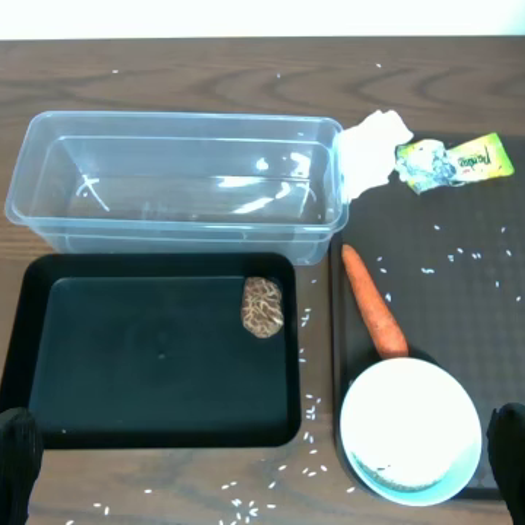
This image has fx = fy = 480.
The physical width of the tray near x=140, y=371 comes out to 188 millimeters.
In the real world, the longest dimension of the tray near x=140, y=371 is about 276 millimeters.
